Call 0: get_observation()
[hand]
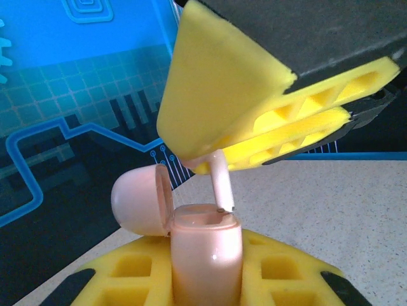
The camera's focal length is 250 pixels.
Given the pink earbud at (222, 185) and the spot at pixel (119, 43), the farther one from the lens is the spot at pixel (119, 43).
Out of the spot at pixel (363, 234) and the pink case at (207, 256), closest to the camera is the pink case at (207, 256).
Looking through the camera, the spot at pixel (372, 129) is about fifty-seven centimetres away.
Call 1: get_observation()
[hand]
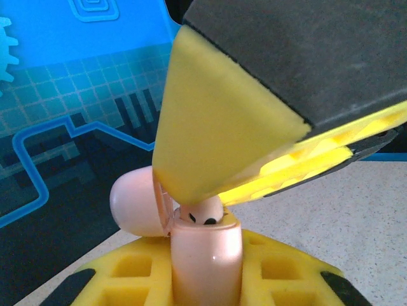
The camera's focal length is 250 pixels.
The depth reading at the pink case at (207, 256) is six centimetres.
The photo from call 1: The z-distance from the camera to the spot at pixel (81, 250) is fifty-four centimetres.
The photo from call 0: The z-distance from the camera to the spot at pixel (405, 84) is nine centimetres.
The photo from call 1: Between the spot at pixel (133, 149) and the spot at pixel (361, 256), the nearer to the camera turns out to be the spot at pixel (361, 256).
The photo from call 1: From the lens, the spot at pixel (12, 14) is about forty-seven centimetres away.
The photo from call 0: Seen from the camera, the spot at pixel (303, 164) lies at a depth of sixty-two centimetres.
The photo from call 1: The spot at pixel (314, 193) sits forty-nine centimetres from the camera.
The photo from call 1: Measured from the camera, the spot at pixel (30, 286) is forty-eight centimetres away.
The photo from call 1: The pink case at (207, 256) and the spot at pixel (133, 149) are sixty-one centimetres apart.
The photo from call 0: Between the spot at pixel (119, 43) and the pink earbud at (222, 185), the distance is sixty-seven centimetres.
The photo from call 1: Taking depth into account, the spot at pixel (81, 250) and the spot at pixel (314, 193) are fifty-one centimetres apart.
